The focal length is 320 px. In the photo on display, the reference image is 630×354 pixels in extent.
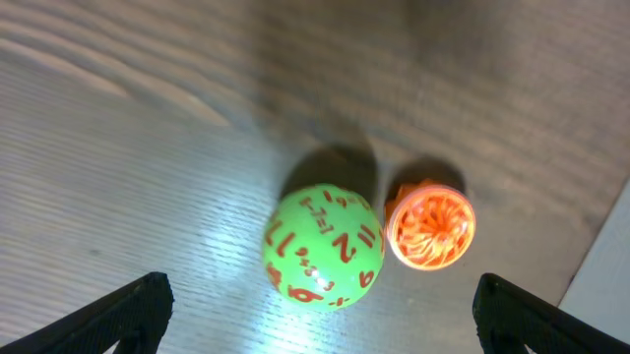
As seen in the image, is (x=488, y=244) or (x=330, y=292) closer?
(x=330, y=292)

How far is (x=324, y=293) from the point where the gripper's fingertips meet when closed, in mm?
62

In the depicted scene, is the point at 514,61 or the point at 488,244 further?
the point at 488,244

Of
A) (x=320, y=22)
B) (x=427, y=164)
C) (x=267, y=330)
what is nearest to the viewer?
(x=320, y=22)

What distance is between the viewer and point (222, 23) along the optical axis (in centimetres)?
18.1

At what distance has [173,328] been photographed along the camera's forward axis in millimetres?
223

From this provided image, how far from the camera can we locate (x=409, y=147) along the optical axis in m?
0.202

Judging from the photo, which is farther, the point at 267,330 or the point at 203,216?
the point at 267,330

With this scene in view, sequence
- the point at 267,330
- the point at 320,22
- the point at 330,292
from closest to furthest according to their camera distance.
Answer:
the point at 330,292 → the point at 320,22 → the point at 267,330

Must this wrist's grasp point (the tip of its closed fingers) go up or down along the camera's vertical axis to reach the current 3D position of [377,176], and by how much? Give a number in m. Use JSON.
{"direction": "up", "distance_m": 0.034}

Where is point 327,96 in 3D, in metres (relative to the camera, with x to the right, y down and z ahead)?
(0.006, -0.048, 0.193)

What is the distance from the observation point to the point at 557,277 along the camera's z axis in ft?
0.749

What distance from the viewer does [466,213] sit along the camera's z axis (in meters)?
0.187

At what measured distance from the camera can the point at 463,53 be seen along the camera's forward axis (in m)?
0.191

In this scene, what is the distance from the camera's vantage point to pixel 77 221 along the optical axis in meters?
0.202

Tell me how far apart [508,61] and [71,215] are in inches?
11.40

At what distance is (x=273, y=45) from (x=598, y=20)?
0.642 ft

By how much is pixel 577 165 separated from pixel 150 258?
29.0 cm

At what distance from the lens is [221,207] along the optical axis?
0.673 feet

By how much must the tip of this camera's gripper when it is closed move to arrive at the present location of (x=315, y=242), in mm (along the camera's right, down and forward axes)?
(0, -2, 60)

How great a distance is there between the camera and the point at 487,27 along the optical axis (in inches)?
7.41

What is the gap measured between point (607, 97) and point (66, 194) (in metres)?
0.347

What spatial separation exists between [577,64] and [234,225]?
0.238 meters

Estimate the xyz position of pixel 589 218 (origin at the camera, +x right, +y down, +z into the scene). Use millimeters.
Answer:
(189, 29, 219)

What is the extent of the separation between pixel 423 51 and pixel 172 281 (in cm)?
21.9

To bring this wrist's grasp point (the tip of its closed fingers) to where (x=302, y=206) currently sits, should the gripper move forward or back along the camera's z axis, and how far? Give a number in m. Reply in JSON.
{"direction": "forward", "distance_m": 0.068}

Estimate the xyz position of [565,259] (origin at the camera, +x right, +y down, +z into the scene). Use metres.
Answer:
(0.177, 0.059, 0.225)
